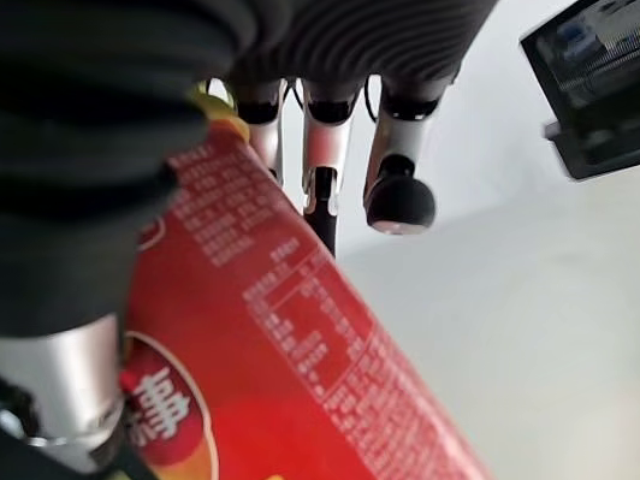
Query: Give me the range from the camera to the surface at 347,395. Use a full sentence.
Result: Looking through the camera, the surface at 347,395 is about 3.9 inches away.
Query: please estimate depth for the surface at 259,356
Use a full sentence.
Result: Measured from the camera, the surface at 259,356 is 3.8 inches away.
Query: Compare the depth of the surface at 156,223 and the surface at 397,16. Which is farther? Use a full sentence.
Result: Out of the surface at 156,223 and the surface at 397,16, the one further from the camera is the surface at 156,223.
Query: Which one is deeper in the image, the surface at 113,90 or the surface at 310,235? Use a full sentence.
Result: Of the surface at 310,235 and the surface at 113,90, the more remote from the camera is the surface at 310,235.
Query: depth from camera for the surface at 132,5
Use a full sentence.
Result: In camera coordinates, the surface at 132,5 has a depth of 1.7 inches.
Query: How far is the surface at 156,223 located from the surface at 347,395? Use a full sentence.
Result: Taking depth into account, the surface at 156,223 and the surface at 347,395 are 2.7 inches apart.
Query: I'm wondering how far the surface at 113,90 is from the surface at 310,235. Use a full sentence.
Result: The 3D distance between the surface at 310,235 and the surface at 113,90 comes to 2.9 inches.
